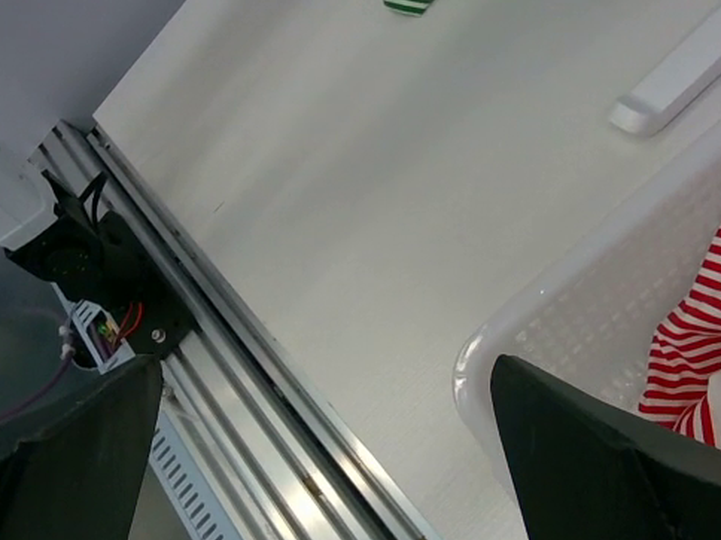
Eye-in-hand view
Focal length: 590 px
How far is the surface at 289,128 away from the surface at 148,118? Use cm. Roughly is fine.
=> 22 centimeters
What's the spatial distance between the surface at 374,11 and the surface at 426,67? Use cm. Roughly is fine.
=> 10 centimeters
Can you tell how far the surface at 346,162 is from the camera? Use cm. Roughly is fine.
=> 54 centimeters
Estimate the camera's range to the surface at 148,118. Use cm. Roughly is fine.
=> 69 centimeters
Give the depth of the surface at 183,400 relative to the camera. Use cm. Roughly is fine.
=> 53 centimeters
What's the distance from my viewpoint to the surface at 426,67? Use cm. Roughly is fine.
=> 53 centimeters
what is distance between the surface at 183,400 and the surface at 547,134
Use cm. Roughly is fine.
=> 39 centimeters
